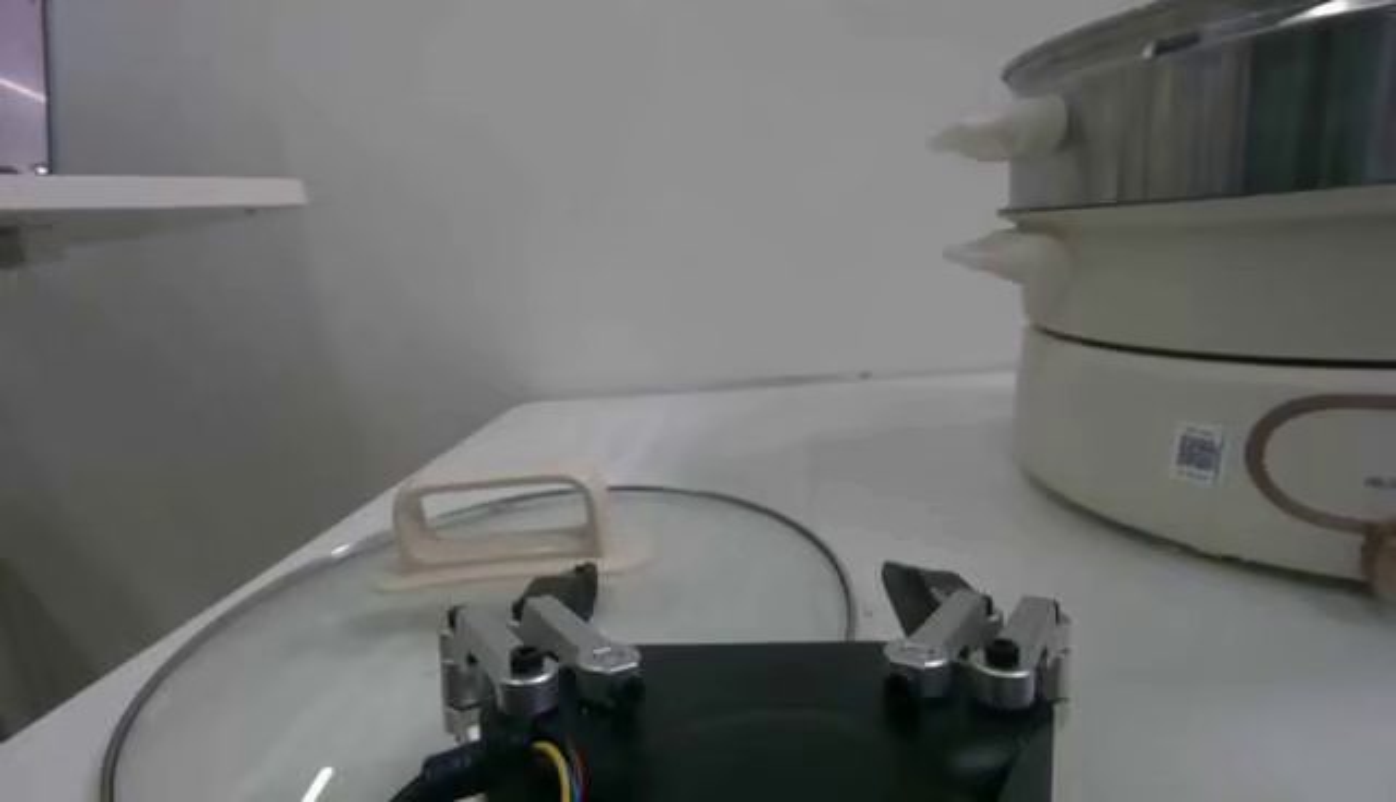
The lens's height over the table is 16.1 centimetres.
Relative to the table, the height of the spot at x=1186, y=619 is 0.0 centimetres.
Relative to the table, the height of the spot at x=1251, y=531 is 2.4 centimetres.
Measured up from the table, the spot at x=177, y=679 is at 0.0 centimetres.
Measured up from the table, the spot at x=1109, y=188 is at 15.8 centimetres.
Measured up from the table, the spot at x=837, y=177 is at 18.7 centimetres.
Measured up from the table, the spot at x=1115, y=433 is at 5.3 centimetres.
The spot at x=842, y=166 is 19.6 centimetres above the table.
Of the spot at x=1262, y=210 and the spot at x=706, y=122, the spot at x=706, y=122 is higher.
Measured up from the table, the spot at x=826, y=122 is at 23.4 centimetres.
